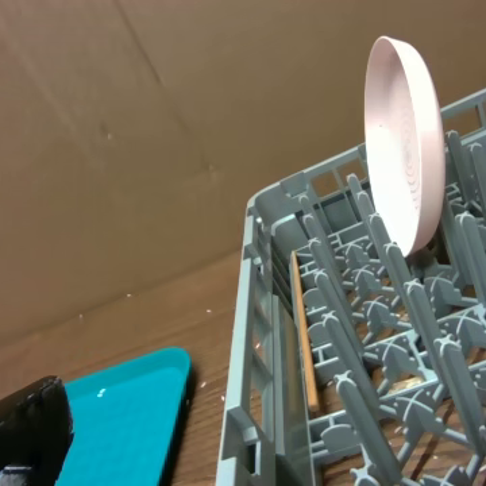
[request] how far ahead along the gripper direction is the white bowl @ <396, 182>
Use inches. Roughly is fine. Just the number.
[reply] 13
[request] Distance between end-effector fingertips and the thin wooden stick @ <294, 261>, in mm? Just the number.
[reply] 403
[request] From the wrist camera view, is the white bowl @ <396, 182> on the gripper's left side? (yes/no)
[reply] no
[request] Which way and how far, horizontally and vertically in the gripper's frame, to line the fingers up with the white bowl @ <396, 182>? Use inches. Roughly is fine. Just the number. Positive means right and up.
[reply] (4, -2)
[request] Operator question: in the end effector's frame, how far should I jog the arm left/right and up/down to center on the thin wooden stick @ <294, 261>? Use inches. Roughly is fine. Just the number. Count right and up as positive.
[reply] (1, -6)
